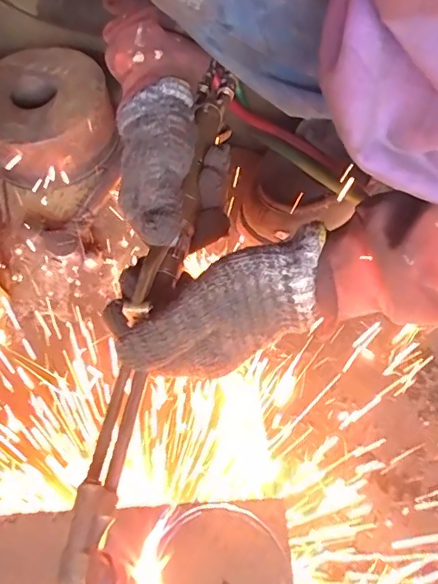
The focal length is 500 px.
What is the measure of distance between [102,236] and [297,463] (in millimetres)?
308

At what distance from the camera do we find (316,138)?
1.634 feet

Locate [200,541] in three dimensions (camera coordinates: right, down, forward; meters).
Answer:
(-0.013, 0.168, 0.347)

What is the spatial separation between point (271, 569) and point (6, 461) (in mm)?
235

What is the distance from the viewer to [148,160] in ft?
1.175

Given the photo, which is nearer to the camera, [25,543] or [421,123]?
[421,123]

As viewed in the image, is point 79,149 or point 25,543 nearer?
point 25,543

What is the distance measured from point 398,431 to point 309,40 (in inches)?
12.57

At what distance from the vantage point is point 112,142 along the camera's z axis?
58.8 cm

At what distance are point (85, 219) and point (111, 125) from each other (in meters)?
0.124

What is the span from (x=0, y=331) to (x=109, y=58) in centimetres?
28.6

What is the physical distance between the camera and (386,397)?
1.475 feet

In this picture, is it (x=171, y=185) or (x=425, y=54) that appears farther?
(x=171, y=185)

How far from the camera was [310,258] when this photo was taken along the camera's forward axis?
304 mm

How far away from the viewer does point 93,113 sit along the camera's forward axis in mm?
537

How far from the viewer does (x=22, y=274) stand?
53.4 centimetres

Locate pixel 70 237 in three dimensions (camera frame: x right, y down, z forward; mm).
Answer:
(-159, -59, 522)

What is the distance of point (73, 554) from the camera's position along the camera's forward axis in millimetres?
259

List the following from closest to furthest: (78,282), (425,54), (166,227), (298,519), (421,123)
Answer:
1. (425,54)
2. (421,123)
3. (166,227)
4. (298,519)
5. (78,282)

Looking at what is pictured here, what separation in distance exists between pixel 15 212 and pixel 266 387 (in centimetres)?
35.6

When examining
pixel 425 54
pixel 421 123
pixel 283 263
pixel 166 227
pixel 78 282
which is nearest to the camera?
pixel 425 54

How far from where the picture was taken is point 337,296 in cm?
31.3

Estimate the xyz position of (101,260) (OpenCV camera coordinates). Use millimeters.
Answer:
(-127, -34, 527)
